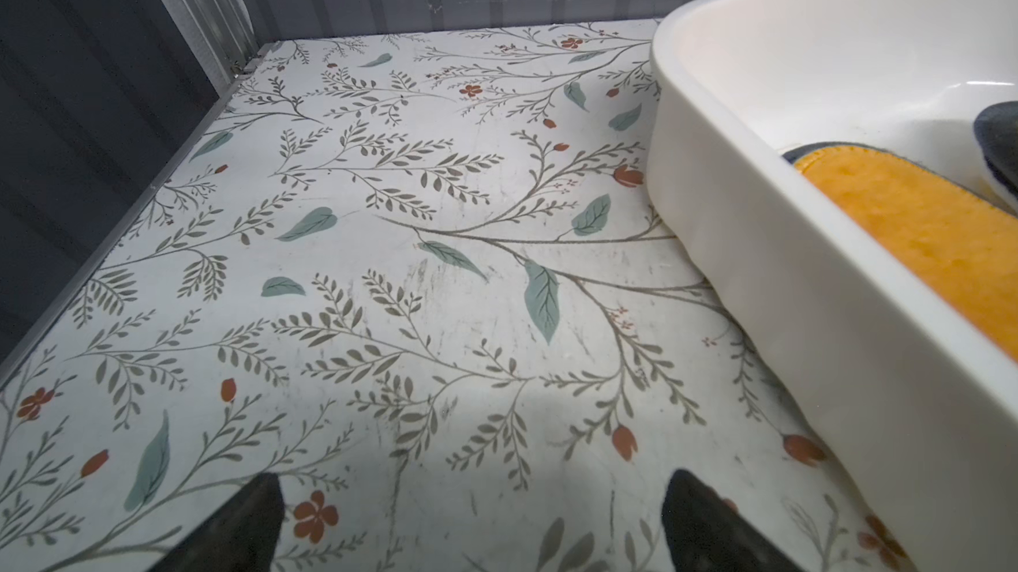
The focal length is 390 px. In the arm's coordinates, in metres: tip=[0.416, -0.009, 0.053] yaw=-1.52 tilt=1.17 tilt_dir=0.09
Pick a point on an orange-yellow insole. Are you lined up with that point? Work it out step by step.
Orange-yellow insole: pixel (861, 175)
Spot straight below the gripper: (482, 521)
Offset right in the image: about 0.149 m
Offset up in the image: about 0.098 m
Image right, in the arm's axes = (cos(yaw), sin(yaw)) = (cos(-1.52), sin(-1.52)) = (0.051, -0.999)
Image up, in the arm's axes = (-sin(yaw), cos(yaw)) = (0.999, 0.051)
Move = offset right * image right + offset up * image up = 0.149 * (0.051, -0.999) + 0.098 * (0.999, 0.051) = (0.106, -0.144) m
New position = tip + move = (0.416, -0.009) + (0.106, -0.144) = (0.522, -0.153) m
Length of the move = sqrt(0.106^2 + (-0.144)^2) = 0.179 m
Lined up (within 0.02 m)? 0.179 >= 0.02, so no
